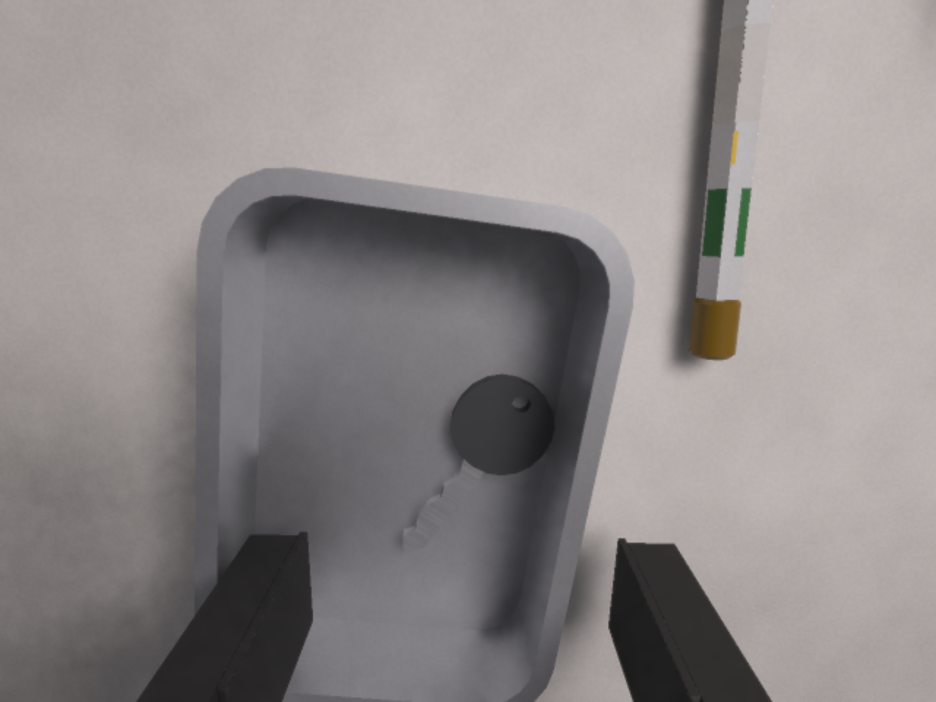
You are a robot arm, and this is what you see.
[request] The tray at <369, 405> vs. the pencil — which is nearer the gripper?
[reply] The tray.
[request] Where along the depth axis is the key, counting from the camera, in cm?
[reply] 11.7cm.
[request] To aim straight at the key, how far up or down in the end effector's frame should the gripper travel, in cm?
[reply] Up 2.9cm.
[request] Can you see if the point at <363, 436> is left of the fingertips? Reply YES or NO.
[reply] YES.
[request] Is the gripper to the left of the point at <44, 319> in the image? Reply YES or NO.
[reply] NO.
